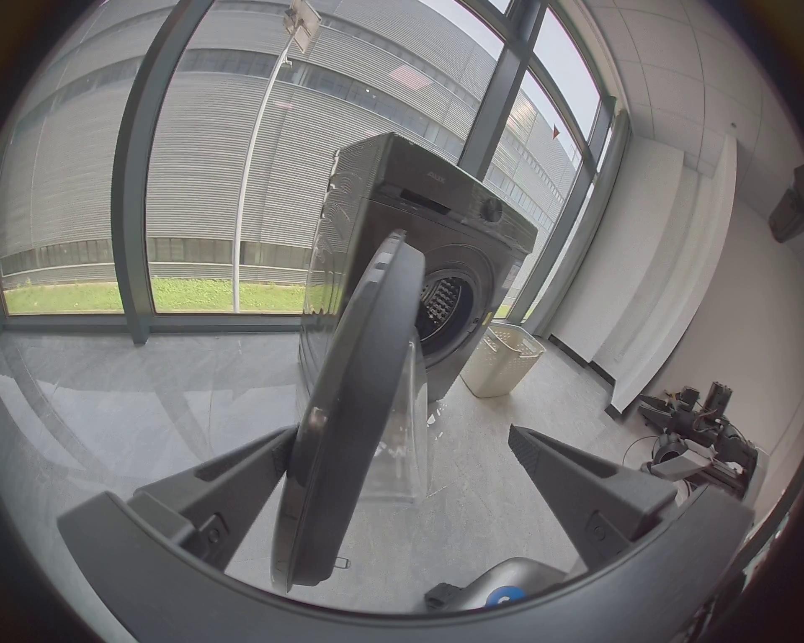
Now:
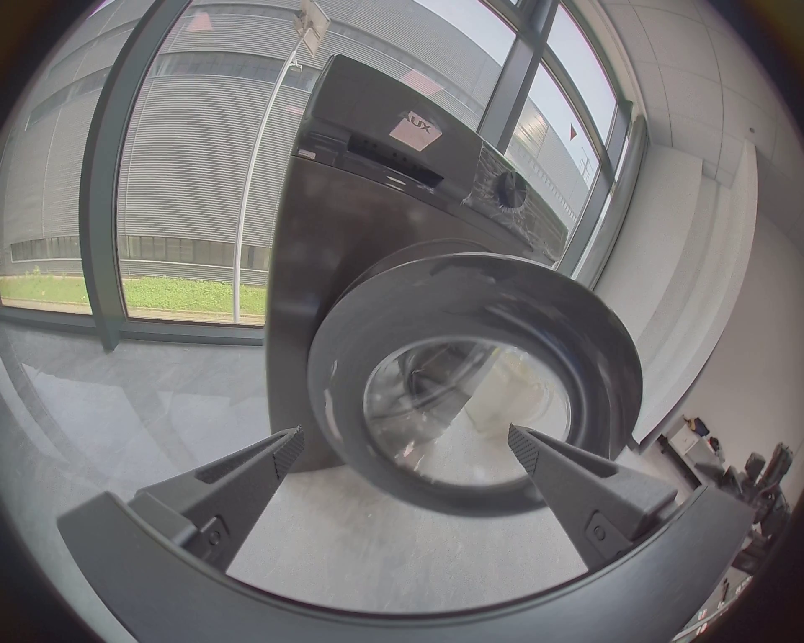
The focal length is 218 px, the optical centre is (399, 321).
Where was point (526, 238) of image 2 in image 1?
[503, 240]
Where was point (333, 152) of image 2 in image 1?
[391, 199]
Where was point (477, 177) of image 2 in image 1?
[470, 206]
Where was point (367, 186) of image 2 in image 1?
[408, 218]
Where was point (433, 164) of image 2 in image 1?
[444, 201]
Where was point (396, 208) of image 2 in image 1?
[423, 229]
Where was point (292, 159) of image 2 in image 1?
[367, 202]
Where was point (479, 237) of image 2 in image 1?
[471, 242]
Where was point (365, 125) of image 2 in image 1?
[409, 183]
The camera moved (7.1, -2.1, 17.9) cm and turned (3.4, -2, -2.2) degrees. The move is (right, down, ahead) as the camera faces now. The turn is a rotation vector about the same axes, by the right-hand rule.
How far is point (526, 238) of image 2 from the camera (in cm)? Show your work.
In image 1: (503, 240)
Lens distortion: too large to triangulate
Depth by eye ≈ 35.7 cm
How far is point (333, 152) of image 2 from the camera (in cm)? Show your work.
In image 1: (391, 199)
Lens distortion: too large to triangulate
Depth by eye ≈ 17.9 cm
